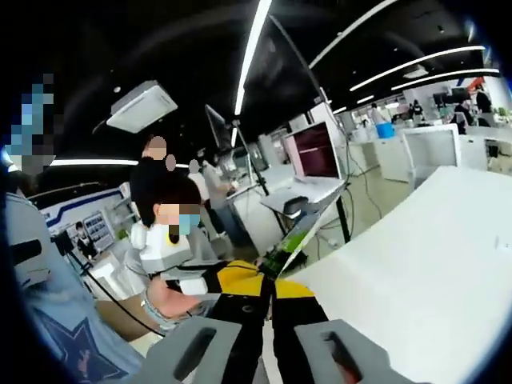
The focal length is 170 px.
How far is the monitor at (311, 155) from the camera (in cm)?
72.4
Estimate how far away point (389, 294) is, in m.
0.237
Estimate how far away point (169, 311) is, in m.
0.188
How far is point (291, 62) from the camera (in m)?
0.379
